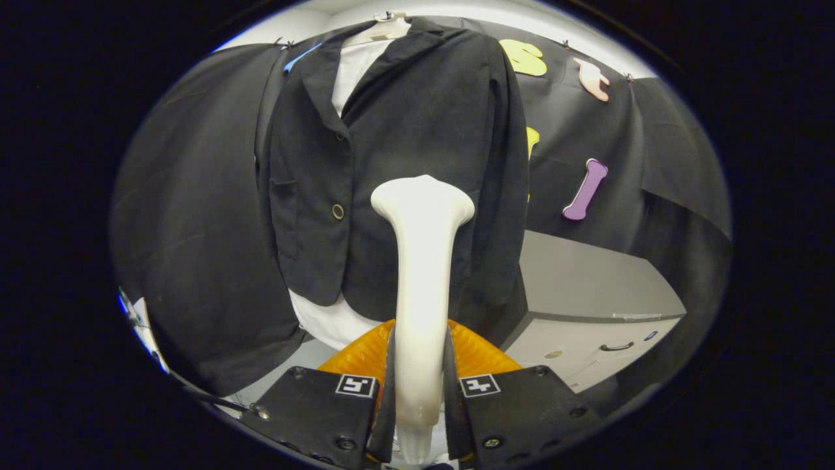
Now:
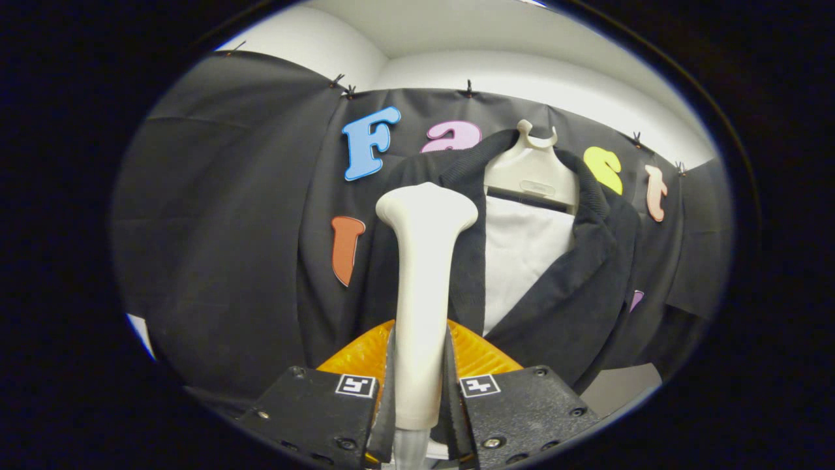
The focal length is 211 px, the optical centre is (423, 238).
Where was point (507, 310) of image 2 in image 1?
[352, 94]
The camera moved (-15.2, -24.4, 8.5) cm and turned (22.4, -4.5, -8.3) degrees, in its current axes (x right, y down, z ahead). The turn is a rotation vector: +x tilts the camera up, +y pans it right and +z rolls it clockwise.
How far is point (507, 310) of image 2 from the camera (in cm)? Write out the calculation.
Match in image 1: (352, 94)
Lens distortion: too large to triangulate
Depth ≈ 21.9 cm
